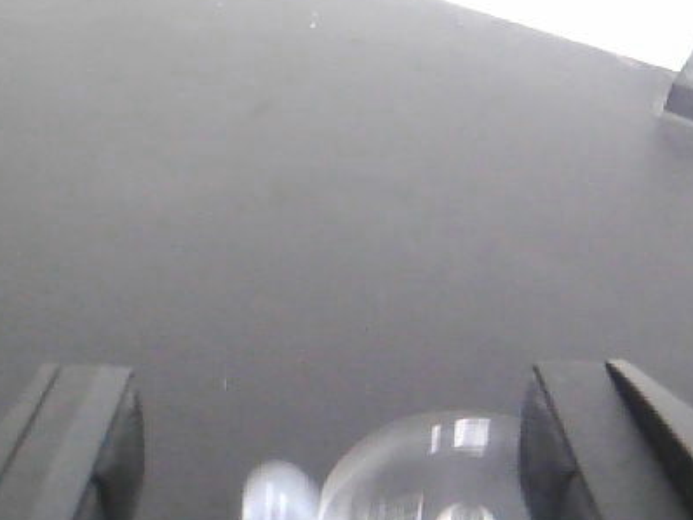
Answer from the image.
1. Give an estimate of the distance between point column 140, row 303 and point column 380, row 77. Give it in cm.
30.0 cm
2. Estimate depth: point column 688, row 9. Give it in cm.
66.7 cm
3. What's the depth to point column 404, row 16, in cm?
70.2 cm
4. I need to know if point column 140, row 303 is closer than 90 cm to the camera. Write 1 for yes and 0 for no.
1
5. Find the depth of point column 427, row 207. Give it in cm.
46.8 cm
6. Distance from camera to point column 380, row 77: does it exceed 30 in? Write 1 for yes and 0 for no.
0
